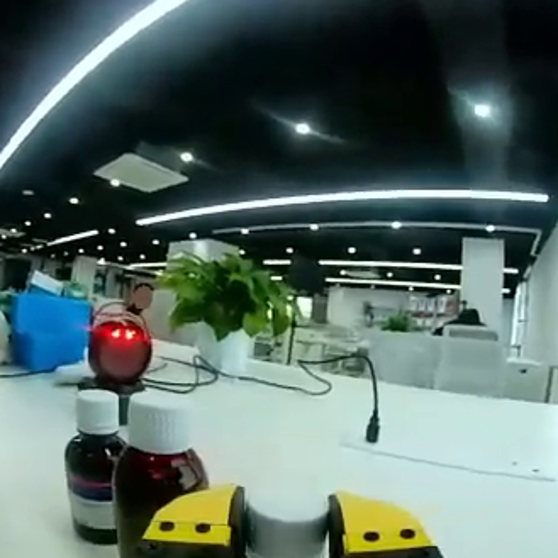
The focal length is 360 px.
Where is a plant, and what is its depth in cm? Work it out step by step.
Pixel: (231, 295)
Edge pixels: (175, 297), (290, 297)
Apparent size = 290 − 175 = 115 px
Physical size ≈ 29.6 cm
Depth = focal length × physical size ÷ apparent size = 360 × 29.6 ÷ 115 = 92.7 cm
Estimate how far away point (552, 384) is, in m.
2.110
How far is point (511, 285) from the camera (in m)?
5.272
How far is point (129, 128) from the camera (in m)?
3.077
